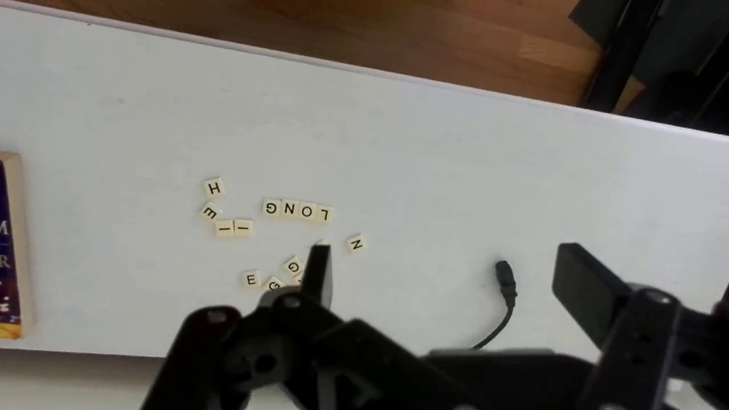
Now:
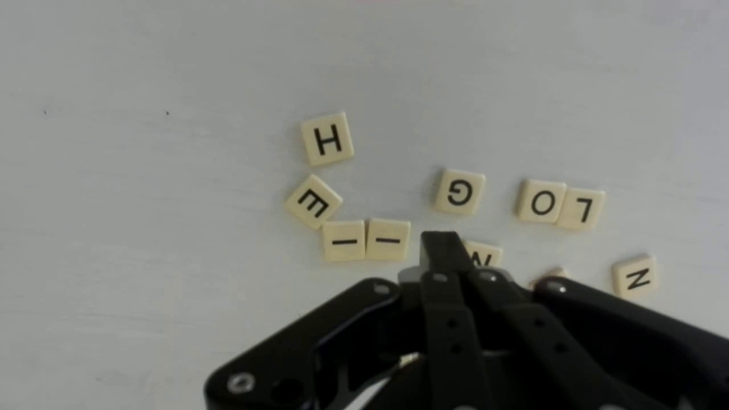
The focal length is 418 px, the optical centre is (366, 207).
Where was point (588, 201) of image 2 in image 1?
[326, 211]
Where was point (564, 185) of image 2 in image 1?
[315, 204]
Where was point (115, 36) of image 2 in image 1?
[128, 151]
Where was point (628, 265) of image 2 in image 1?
[351, 238]
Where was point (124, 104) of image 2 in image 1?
[131, 175]
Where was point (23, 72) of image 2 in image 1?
[92, 165]
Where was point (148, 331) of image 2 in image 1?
[139, 271]
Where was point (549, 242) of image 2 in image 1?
[314, 228]
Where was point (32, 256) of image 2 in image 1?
[90, 237]
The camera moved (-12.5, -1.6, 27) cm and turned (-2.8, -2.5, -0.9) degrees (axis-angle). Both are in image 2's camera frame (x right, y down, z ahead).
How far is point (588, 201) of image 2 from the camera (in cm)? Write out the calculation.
In image 1: (326, 211)
Lens distortion: small
Corrected for the turn = (326, 211) rotated by (2.8, 2.5, 0.9) degrees = (344, 190)
Shift in x = 344 - 588 = -244 px
Pixels from centre = 344 - 366 = -22 px
Depth = (focal length * move right - pixels from centre * move ahead) / shift = (418 * (-12.5) - (-22) * 27) / (-244) = (-5225 - (-594)) / (-244) = -4631 / (-244) = 19.0 cm
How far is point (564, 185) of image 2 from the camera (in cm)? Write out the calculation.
In image 1: (315, 204)
Lens distortion: small
Corrected for the turn = (315, 204) rotated by (2.8, 2.5, 0.9) degrees = (334, 183)
Shift in x = 334 - 564 = -230 px
Pixels from centre = 334 - 366 = -32 px
Depth = (focal length * move right - pixels from centre * move ahead) / shift = (418 * (-12.5) - (-32) * 27) / (-230) = (-5225 - (-864)) / (-230) = -4361 / (-230) = 19.0 cm
